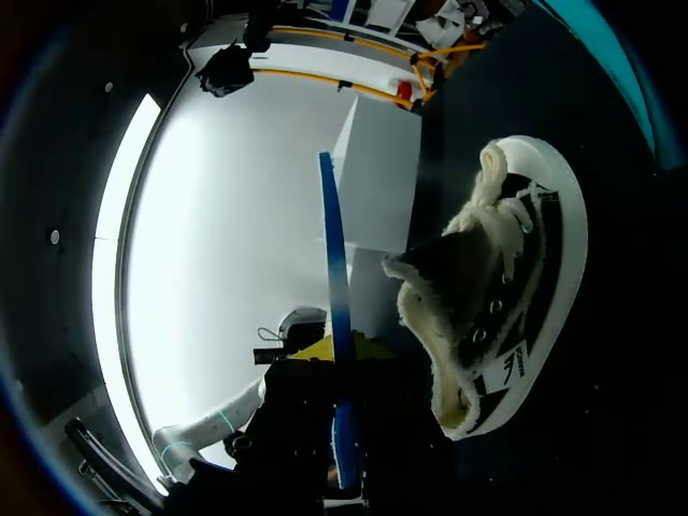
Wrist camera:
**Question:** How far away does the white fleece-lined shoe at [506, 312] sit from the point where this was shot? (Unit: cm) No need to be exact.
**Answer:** About 10 cm.

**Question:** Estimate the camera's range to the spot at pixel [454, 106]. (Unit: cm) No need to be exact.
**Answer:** About 28 cm.

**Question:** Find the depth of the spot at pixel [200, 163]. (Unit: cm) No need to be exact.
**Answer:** About 141 cm.

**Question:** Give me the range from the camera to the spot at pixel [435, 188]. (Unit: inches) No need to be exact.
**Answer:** About 13 in.

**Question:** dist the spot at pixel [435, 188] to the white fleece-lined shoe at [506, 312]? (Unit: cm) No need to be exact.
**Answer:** About 27 cm.

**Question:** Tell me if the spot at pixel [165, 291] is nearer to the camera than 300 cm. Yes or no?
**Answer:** Yes.

